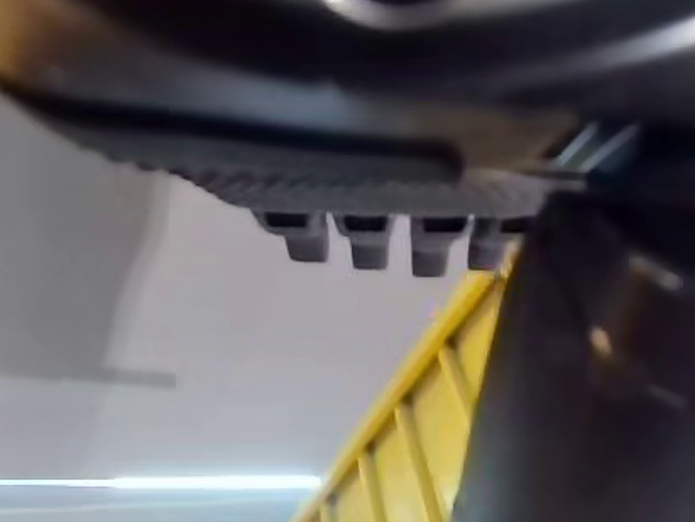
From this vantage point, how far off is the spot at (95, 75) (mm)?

56

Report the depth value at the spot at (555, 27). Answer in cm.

4.6

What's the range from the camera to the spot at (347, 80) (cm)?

5.1

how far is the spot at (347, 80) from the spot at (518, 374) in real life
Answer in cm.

4.1

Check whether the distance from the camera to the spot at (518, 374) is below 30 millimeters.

No.

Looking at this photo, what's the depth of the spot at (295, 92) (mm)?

52

